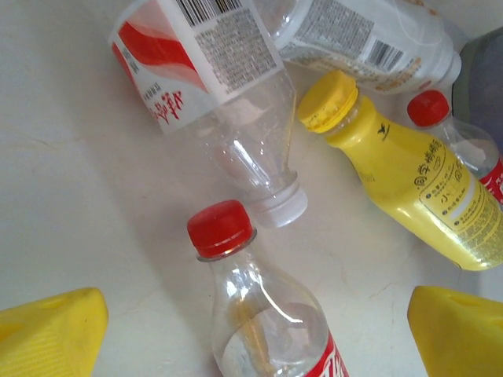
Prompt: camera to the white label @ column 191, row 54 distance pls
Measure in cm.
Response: ~12.0 cm

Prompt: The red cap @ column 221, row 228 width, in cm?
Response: ~2.8 cm

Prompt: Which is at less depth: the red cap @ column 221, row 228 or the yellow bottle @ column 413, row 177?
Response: the red cap

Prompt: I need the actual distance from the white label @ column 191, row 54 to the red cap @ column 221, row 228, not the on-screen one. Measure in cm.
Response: ~7.4 cm

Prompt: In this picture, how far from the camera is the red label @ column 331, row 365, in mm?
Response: ~152 mm

